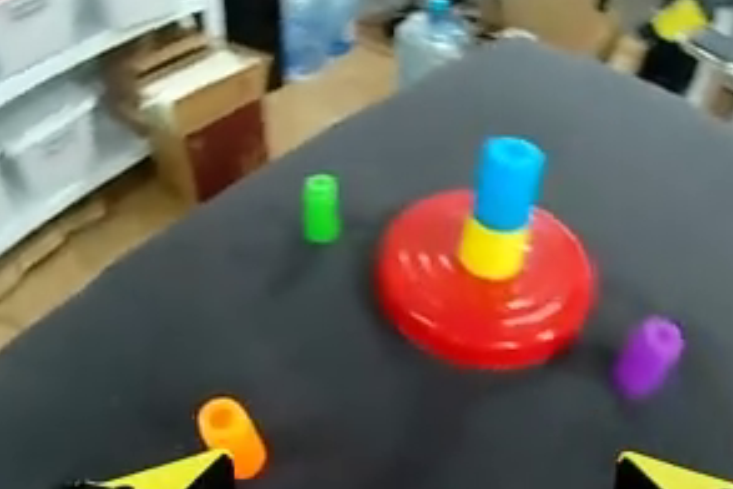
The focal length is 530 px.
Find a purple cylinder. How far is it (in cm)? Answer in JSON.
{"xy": [651, 348], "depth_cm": 33.5}
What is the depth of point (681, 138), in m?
0.648
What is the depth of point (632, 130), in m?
0.640
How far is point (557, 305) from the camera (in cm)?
38.7
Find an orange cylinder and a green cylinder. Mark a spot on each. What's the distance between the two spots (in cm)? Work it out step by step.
Orange cylinder: pixel (225, 427), depth ≈ 26.9 cm
Green cylinder: pixel (320, 195), depth ≈ 41.0 cm
Offset in the image plane ≈ 15.0 cm
Depth offset = 41.0 - 26.9 = 14.1 cm
Total distance = √(offset in the image plane² + depth offset²) = √(15.0² + 14.1²) = 20.6 cm
